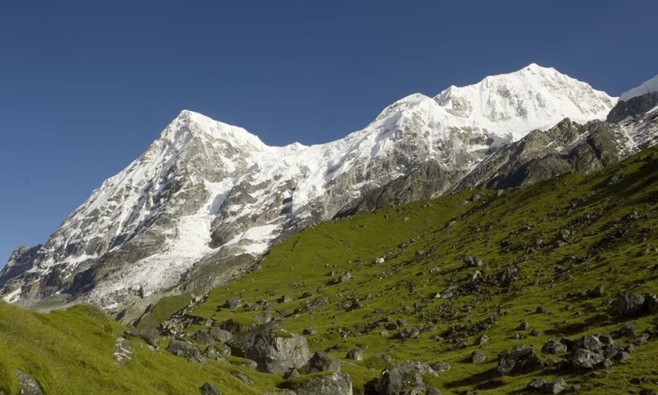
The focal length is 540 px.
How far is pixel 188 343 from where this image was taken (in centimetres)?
6278

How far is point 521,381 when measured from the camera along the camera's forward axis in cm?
7006

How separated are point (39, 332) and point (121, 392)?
662 centimetres

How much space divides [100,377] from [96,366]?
3.99 ft

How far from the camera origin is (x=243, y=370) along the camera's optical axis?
68000 mm

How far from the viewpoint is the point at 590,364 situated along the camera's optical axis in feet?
216

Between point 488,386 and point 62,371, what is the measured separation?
193ft

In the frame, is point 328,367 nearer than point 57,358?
No

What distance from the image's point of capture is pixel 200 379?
47.3 metres

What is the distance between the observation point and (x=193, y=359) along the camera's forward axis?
57.1 m

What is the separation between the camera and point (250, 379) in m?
62.8

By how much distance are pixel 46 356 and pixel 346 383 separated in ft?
130

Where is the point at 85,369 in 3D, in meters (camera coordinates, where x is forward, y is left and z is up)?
(32.88, 14.70, -10.39)

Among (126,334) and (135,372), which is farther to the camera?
(126,334)

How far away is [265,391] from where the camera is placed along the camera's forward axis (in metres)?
56.5

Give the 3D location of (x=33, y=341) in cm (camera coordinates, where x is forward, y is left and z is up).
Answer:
(3250, 1765, -862)

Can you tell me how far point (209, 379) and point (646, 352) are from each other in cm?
5158

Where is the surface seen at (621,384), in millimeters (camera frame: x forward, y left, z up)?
(58125, -31286, -19953)

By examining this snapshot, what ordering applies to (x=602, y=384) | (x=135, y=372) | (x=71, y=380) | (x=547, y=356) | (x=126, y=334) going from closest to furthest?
1. (x=71, y=380)
2. (x=135, y=372)
3. (x=126, y=334)
4. (x=602, y=384)
5. (x=547, y=356)

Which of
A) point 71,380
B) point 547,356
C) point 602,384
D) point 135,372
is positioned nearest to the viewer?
point 71,380

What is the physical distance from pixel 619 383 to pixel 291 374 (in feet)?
129

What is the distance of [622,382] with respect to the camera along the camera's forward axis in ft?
192

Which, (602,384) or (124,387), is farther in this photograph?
(602,384)
